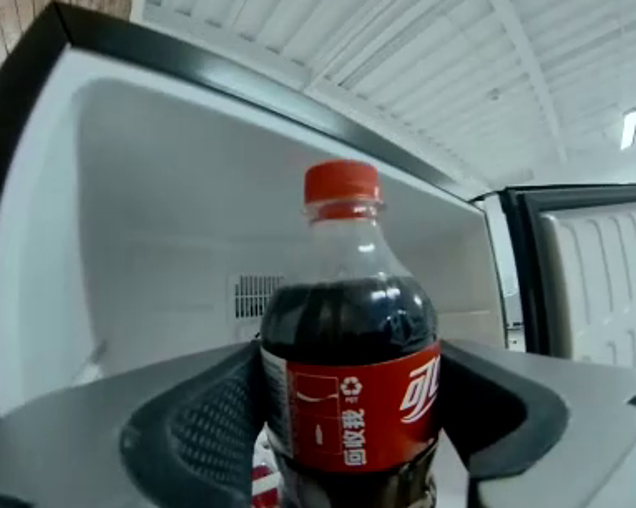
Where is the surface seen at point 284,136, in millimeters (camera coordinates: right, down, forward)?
(-16, -53, 106)

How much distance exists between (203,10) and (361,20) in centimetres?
103.3

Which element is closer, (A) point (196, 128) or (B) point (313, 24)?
(A) point (196, 128)

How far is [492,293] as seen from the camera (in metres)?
0.262

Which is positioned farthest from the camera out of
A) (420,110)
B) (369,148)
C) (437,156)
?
(437,156)

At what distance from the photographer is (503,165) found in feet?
10.668

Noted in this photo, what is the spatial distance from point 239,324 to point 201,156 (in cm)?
21.1

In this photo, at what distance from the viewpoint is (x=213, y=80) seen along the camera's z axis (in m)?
0.081

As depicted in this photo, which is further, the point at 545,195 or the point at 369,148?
the point at 545,195

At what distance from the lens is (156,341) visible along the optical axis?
0.726 ft

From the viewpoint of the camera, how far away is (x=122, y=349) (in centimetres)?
19.6

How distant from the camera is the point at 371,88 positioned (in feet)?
6.085

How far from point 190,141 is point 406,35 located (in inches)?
79.54

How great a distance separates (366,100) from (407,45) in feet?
2.173

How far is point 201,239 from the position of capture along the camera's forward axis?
235 millimetres

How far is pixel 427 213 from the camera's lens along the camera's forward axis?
0.771ft

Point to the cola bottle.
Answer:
(352, 410)

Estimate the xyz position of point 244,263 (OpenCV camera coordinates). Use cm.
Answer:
(-8.4, 1.1, 28.5)
